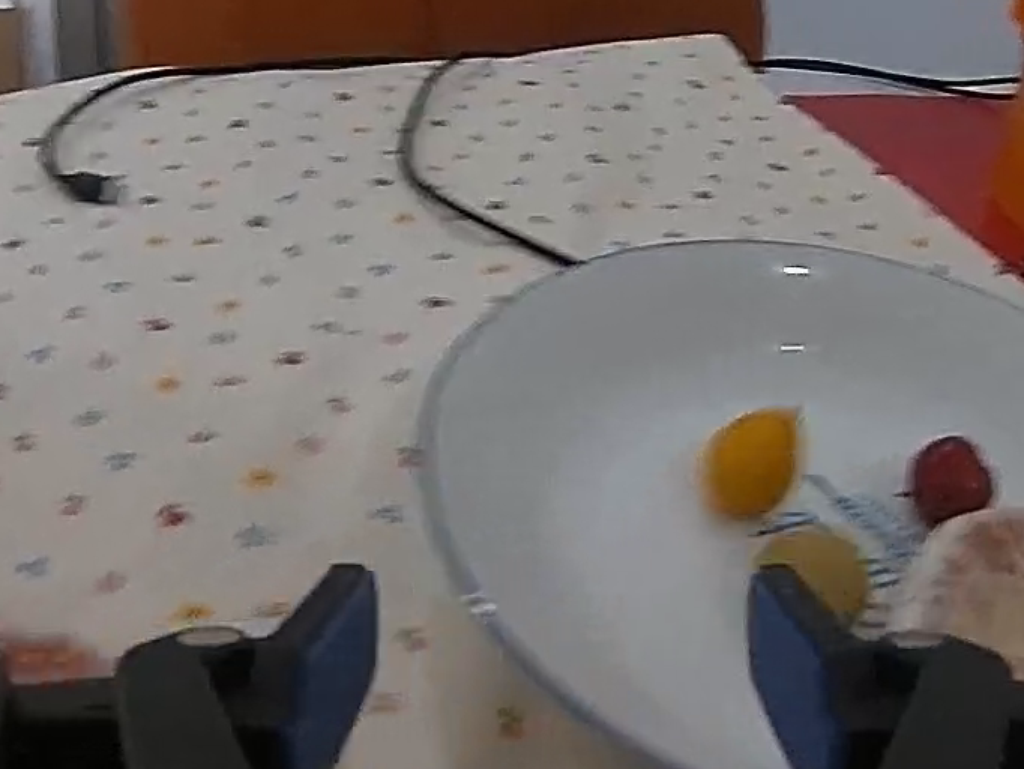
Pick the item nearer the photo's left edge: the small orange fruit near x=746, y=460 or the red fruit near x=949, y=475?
the small orange fruit
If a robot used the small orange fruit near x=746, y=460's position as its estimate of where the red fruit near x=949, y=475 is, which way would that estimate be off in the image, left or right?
left
